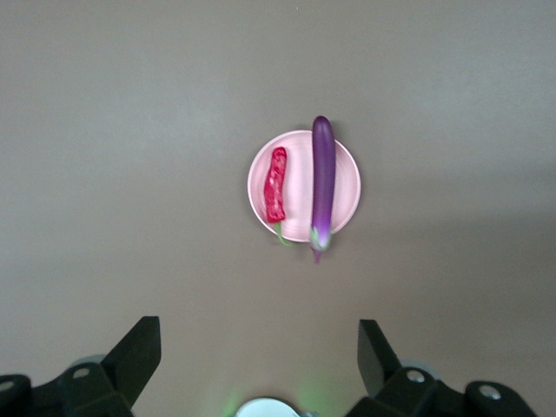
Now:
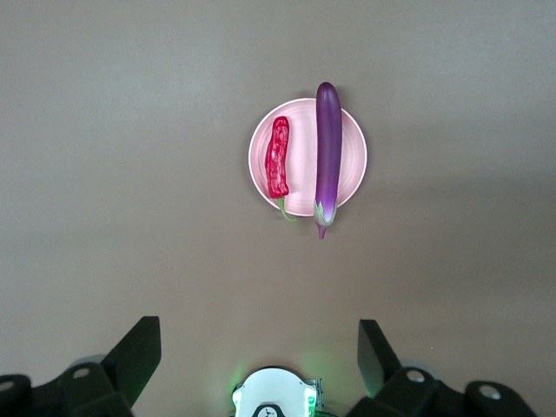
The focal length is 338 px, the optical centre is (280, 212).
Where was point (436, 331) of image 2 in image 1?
[433, 363]
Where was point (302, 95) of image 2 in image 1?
[300, 127]
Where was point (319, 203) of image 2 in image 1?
[314, 228]
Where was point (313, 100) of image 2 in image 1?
[309, 132]
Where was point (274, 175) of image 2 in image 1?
[271, 200]
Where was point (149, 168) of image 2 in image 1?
[154, 193]
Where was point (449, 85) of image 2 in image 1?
[436, 121]
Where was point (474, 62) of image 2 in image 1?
[458, 101]
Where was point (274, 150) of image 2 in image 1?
[272, 178]
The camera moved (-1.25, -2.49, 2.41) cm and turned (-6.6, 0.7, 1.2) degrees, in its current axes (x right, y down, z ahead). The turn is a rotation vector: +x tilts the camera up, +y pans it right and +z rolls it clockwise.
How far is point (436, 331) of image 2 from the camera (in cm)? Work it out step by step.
In image 1: (433, 363)
Lens distortion: small
Corrected for the turn = (433, 363) rotated by (6.6, -0.7, -1.2) degrees = (424, 315)
Disparity in y = 315 - 331 = -16 px
Pixels from centre = 315 - 212 = 103 px
Depth = (focal length * move down - pixels from centre * move ahead) / disparity = (338 * (-2.49) - 103 * 2.41) / (-16) = (-841.62 - 248.23) / (-16) = -1089.85 / (-16) = 68.1 cm
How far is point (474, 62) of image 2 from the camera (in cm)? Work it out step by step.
In image 1: (458, 101)
Lens distortion: small
Corrected for the turn = (458, 101) rotated by (6.6, -0.7, -1.2) degrees = (458, 53)
Disparity in x = 458 - 474 = -16 px
Pixels from centre = 458 - 280 = 178 px
Depth = (focal length * move right - pixels from centre * move ahead) / disparity = (338 * (-1.25) - 178 * 2.41) / (-16) = (-422.5 - 428.98) / (-16) = -851.48 / (-16) = 53.2 cm
